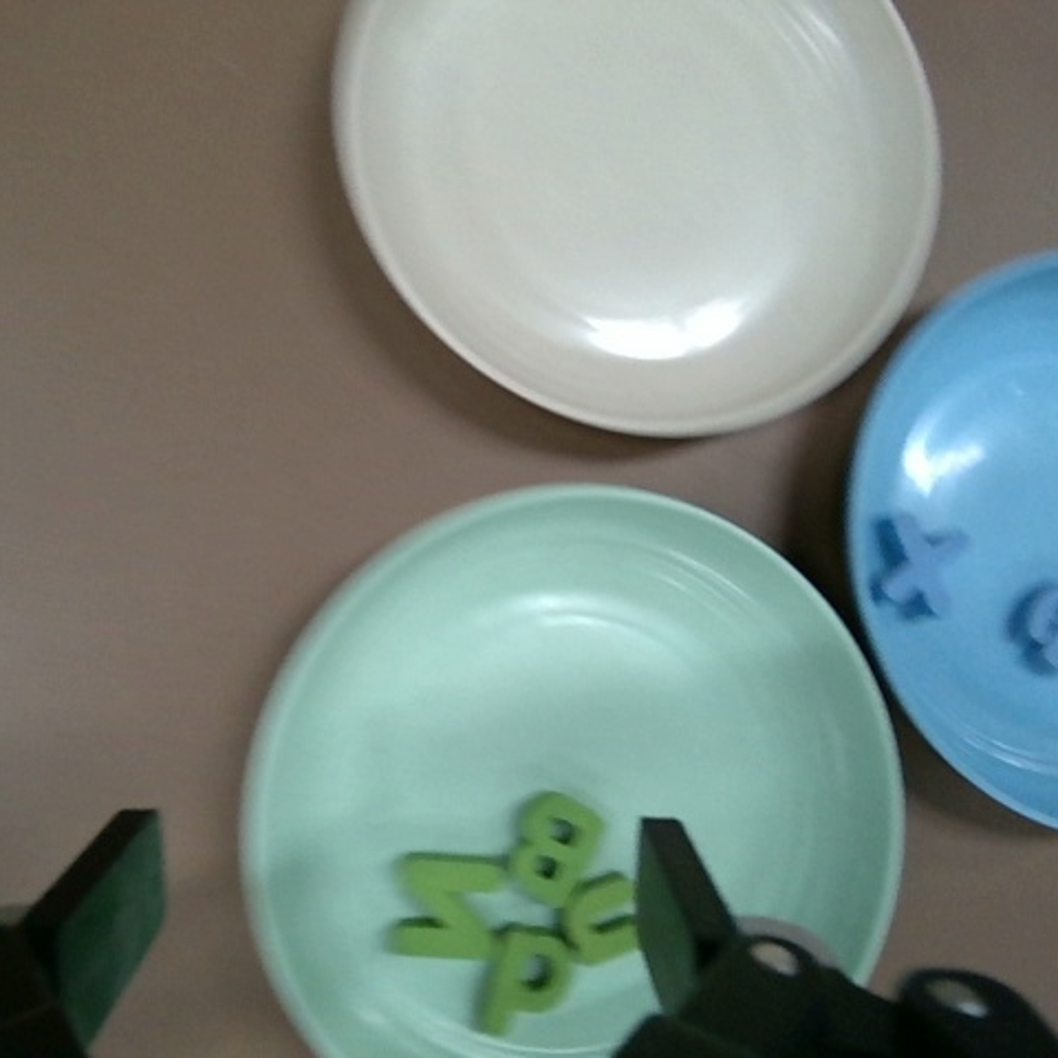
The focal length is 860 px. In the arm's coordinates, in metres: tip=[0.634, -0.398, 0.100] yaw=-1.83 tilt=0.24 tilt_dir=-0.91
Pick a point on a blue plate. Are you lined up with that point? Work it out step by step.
Blue plate: at (999, 441)
Spot straight below the gripper: (374, 774)
Offset right in the image ≈ 0.225 m
Offset up in the image ≈ 0.106 m
Image right, in the arm's axes = (cos(yaw), sin(yaw)) = (cos(-1.83), sin(-1.83)) = (-0.256, -0.967)
Image up, in the arm's axes = (-sin(yaw), cos(yaw)) = (0.967, -0.256)
Move = offset right × image right + offset up × image up = 0.225 × (-0.256, -0.967) + 0.106 × (0.967, -0.256) = (0.045, -0.245) m
Goal = tip + move = (0.634, -0.398) + (0.045, -0.245) = (0.679, -0.643) m
Distance to move = √(0.045² + (-0.245)²) = 0.249 m
Lined up (within 0.02 m)? 0.249 ≥ 0.02, so no
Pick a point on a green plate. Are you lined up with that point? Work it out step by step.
Green plate: at (580, 664)
Spot straight below the gripper: (374, 774)
Offset right in the image ≈ 0.067 m
Offset up in the image ≈ 0.032 m
Image right, in the arm's axes = (cos(yaw), sin(yaw)) = (cos(-1.83), sin(-1.83)) = (-0.256, -0.967)
Image up, in the arm's axes = (-sin(yaw), cos(yaw)) = (0.967, -0.256)
Move = offset right × image right + offset up × image up = 0.067 × (-0.256, -0.967) + 0.032 × (0.967, -0.256) = (0.014, -0.073) m
Goal = tip + move = (0.634, -0.398) + (0.014, -0.073) = (0.648, -0.471) m
Distance to move = √(0.014² + (-0.073)²) = 0.074 m
Lined up (within 0.02 m)? 0.074 ≥ 0.02, so no
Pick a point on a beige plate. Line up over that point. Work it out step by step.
Beige plate: at (635, 199)
Spot straight below the gripper: (374, 774)
Offset right in the image ≈ 0.091 m
Offset up in the image ≈ 0.189 m
Image right, in the arm's axes = (cos(yaw), sin(yaw)) = (cos(-1.83), sin(-1.83)) = (-0.256, -0.967)
Image up, in the arm's axes = (-sin(yaw), cos(yaw)) = (0.967, -0.256)
Move = offset right × image right + offset up × image up = 0.091 × (-0.256, -0.967) + 0.189 × (0.967, -0.256) = (0.159, -0.136) m
Goal = tip + move = (0.634, -0.398) + (0.159, -0.136) = (0.793, -0.534) m
Distance to move = √(0.159² + (-0.136)²) = 0.209 m
Lined up before moving (within 0.02 m)? 0.209 ≥ 0.02, so no
